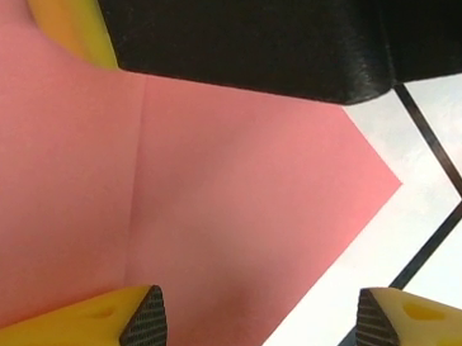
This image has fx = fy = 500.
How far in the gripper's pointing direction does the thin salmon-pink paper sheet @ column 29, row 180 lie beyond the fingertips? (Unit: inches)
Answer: 0.6 in.
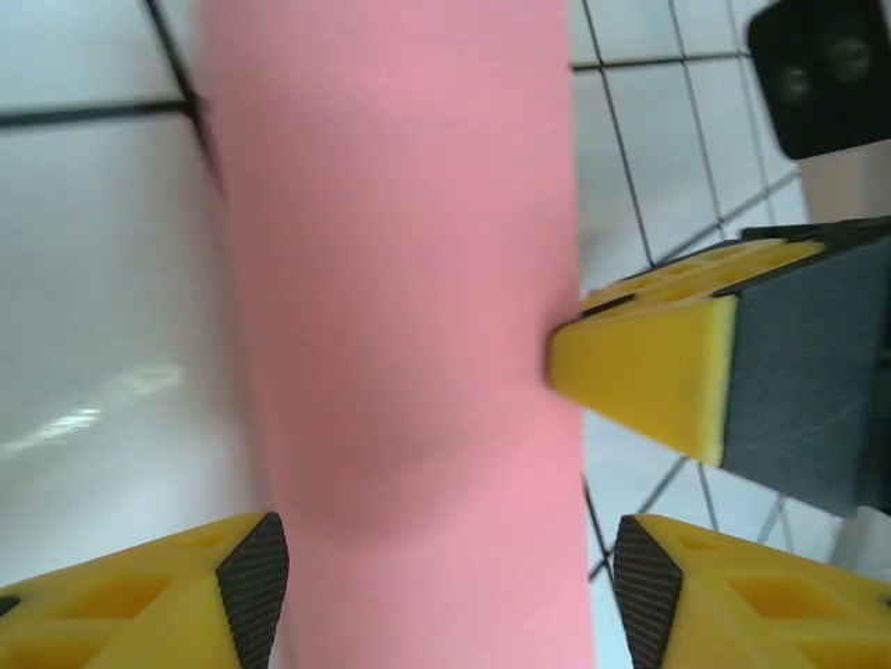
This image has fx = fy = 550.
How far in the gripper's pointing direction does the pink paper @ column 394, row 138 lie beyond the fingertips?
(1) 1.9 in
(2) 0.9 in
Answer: (1) 1.9 in
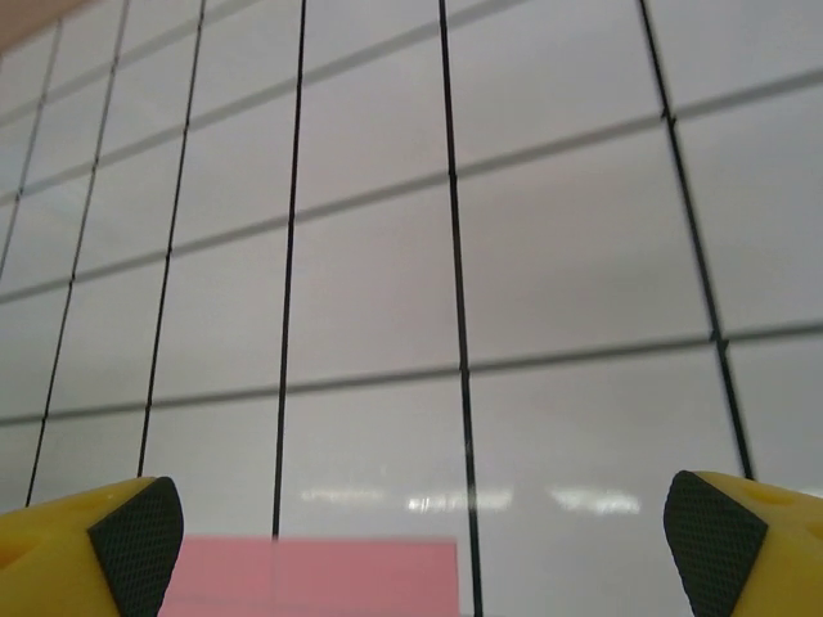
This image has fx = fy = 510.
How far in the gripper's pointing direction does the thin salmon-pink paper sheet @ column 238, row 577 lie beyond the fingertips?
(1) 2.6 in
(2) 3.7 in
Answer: (2) 3.7 in
